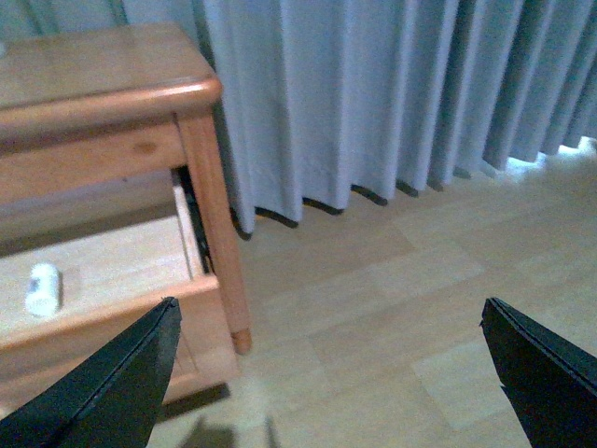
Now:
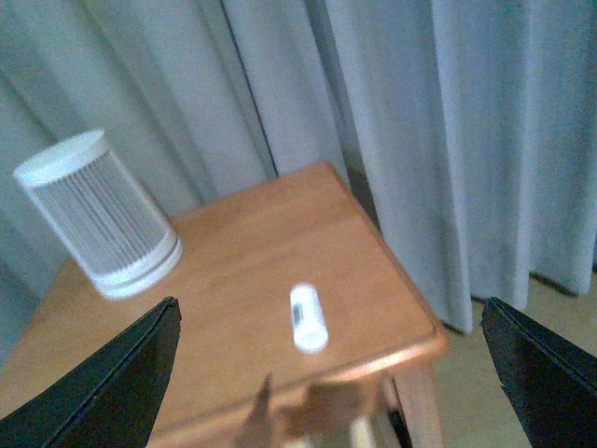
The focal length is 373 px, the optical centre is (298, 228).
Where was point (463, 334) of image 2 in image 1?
[293, 225]
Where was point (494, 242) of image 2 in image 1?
[324, 141]
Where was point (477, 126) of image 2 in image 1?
[310, 20]
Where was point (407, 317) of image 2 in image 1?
[194, 74]
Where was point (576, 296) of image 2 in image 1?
[385, 203]
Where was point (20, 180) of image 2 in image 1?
out of view
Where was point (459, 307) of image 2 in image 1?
[290, 196]
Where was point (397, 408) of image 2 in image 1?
[186, 167]
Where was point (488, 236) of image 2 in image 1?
[319, 136]
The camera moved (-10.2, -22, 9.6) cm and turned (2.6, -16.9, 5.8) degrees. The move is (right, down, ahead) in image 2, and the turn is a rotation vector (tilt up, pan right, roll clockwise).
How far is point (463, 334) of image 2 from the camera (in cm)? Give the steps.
In image 1: (293, 225)
Lens distortion: small
With the camera's turn undone = (293, 225) rotated by (-2.6, 16.9, -5.8) degrees = (406, 237)
Disparity in y = 237 - 334 = -97 px
Pixels from centre = 237 - 228 = 9 px
Depth = (focal length * move down - pixels from centre * move ahead) / disparity = (373 * (-22) - 9 * 9.6) / (-97) = (-8206 - 86.4) / (-97) = -8292.4 / (-97) = 85.5 cm
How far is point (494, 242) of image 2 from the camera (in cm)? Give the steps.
In image 1: (324, 141)
Lens distortion: small
With the camera's turn undone = (324, 141) rotated by (-2.6, 16.9, -5.8) degrees = (430, 146)
Disparity in y = 146 - 242 = -96 px
Pixels from centre = 146 - 228 = -82 px
Depth = (focal length * move down - pixels from centre * move ahead) / disparity = (373 * (-22) - (-82) * 9.6) / (-96) = (-8206 - (-787.2)) / (-96) = -7418.8 / (-96) = 77.3 cm
